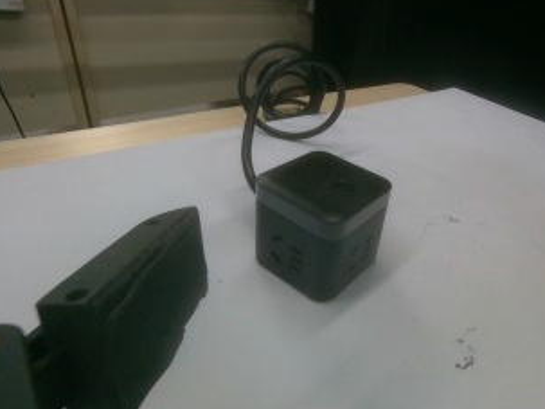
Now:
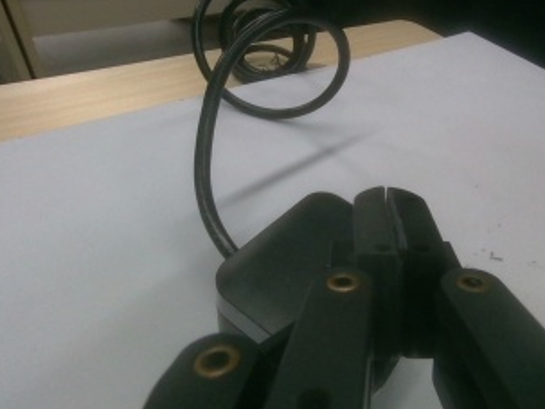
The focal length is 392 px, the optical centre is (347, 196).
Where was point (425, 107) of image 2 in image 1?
[410, 134]
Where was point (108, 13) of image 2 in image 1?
[161, 98]
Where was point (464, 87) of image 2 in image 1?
[444, 122]
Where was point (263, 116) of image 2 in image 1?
[286, 137]
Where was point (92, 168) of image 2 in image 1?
[172, 163]
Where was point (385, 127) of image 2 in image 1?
[377, 145]
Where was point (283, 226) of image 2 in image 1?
[295, 162]
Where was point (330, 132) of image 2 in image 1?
[335, 148]
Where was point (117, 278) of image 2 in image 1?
hidden
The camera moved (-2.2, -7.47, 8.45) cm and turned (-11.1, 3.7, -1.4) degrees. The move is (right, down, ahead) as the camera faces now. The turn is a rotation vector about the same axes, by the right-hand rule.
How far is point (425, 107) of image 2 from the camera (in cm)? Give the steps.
Match in image 1: (410, 134)
Lens distortion: small
Without the rotation = (410, 134) rotated by (11.1, -3.7, 1.4) degrees = (389, 55)
Disparity in y = 55 - 107 = -52 px
Pixels from centre = 55 - 196 = -141 px
Depth = (focal length * move down - pixels from centre * move ahead) / disparity = (392 * (-7.47) - (-141) * 8.45) / (-52) = (-2928.24 - (-1191.45)) / (-52) = -1736.79 / (-52) = 33.4 cm
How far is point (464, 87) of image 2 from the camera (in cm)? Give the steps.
Match in image 1: (444, 122)
Lens distortion: small
Without the rotation = (444, 122) rotated by (11.1, -3.7, 1.4) degrees = (425, 43)
Disparity in y = 43 - 87 = -44 px
Pixels from centre = 43 - 196 = -153 px
Depth = (focal length * move down - pixels from centre * move ahead) / disparity = (392 * (-7.47) - (-153) * 8.45) / (-44) = (-2928.24 - (-1292.85)) / (-44) = -1635.39 / (-44) = 37.2 cm
